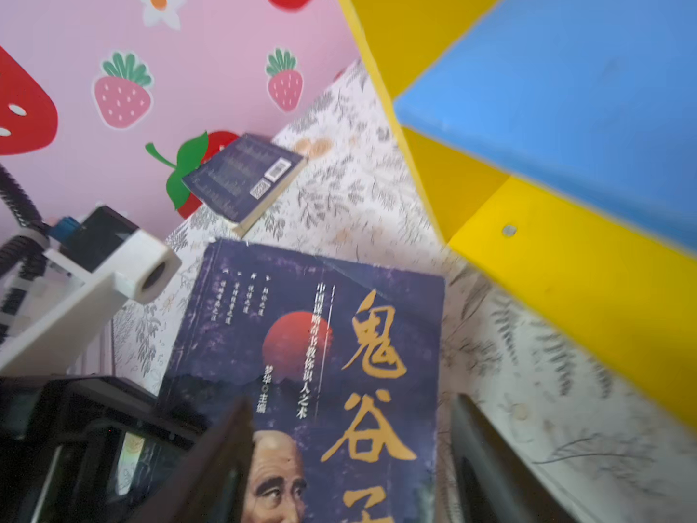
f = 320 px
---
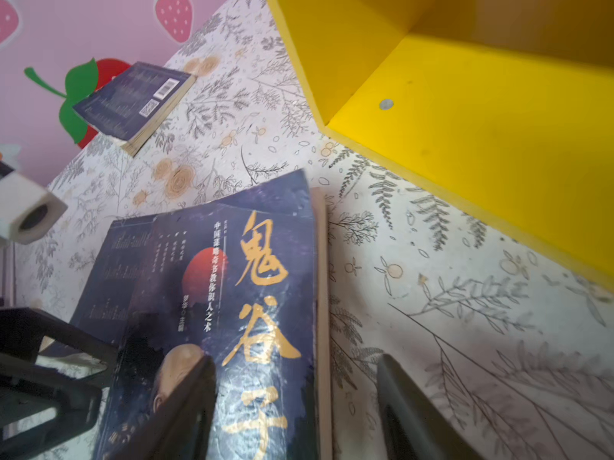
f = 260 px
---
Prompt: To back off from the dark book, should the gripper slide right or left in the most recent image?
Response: Right.

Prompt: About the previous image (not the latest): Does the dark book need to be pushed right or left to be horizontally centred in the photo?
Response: Right.

